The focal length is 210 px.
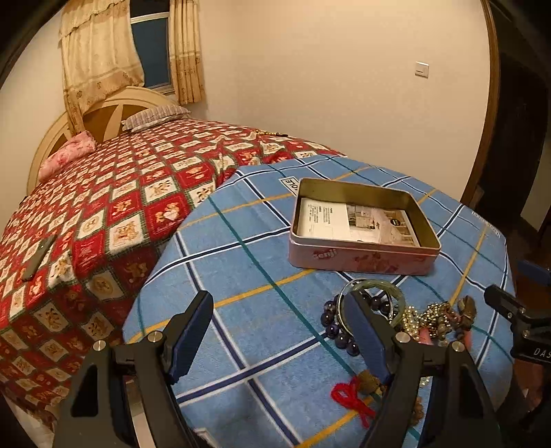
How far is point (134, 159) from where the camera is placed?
0.69 metres

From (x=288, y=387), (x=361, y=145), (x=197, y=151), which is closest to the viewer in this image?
(x=288, y=387)

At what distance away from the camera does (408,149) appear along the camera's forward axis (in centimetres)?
108.5

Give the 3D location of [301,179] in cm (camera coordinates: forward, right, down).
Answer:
(33.7, 3.9, -9.5)

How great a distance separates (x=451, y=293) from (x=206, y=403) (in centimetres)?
31.2

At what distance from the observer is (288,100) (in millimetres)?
1608

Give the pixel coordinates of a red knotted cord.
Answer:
(351,396)

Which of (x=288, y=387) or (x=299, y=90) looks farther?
(x=299, y=90)

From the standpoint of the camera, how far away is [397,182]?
0.42m

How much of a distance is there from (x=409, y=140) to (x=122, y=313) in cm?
158.5

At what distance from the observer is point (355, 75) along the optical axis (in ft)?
3.51

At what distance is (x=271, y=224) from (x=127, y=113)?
2.13 meters

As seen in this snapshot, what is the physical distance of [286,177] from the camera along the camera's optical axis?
419 millimetres

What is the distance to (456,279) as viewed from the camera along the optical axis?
22.2 cm

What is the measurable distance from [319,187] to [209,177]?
26.2 cm

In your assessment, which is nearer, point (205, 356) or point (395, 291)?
point (205, 356)

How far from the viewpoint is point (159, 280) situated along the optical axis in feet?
0.75

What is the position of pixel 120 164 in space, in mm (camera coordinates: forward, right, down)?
(658, -645, -302)
